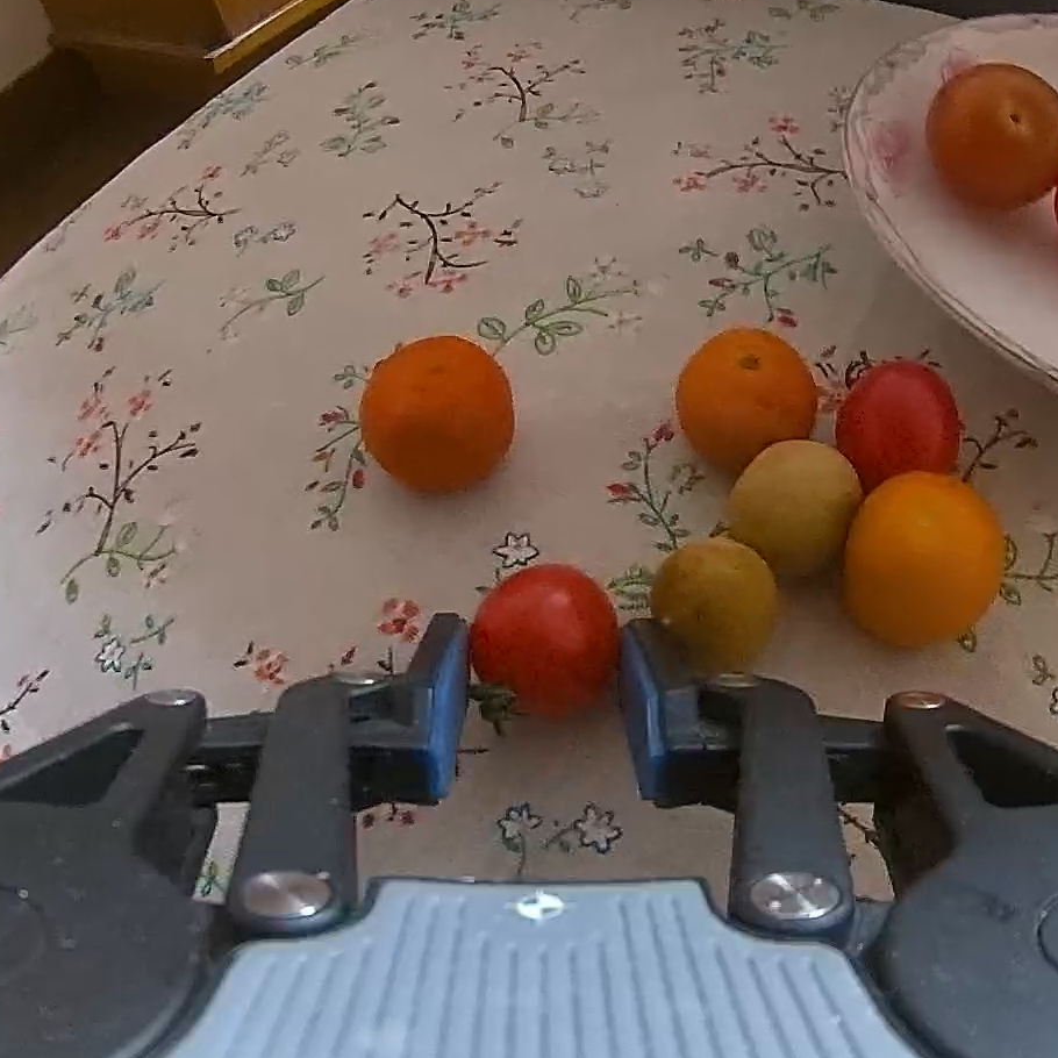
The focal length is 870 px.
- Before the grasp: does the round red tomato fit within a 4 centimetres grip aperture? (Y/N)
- Y
